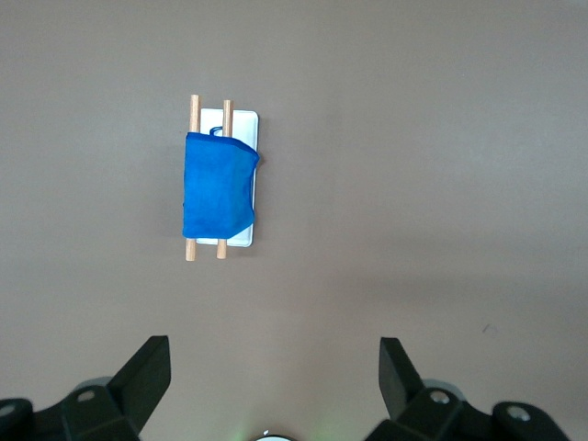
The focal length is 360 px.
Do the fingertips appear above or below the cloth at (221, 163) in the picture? below
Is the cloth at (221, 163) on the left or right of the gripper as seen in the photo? left
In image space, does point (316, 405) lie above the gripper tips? no
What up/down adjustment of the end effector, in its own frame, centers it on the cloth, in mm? up by 121
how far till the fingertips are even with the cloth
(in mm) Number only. 373
